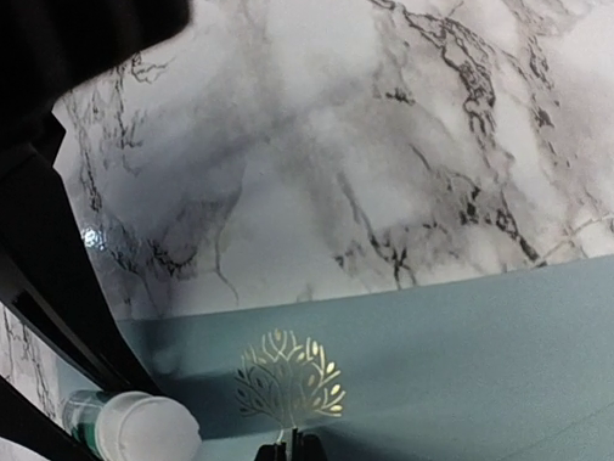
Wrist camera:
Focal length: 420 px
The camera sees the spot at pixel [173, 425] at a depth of 0.07 m.
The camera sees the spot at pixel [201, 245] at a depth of 0.12 m.
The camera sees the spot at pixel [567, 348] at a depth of 0.07 m.
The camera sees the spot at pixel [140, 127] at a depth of 0.14 m.
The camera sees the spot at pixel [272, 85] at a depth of 0.12 m.
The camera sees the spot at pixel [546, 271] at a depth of 0.08 m.
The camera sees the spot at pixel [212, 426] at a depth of 0.11 m.
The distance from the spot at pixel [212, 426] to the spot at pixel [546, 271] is 0.10 m.
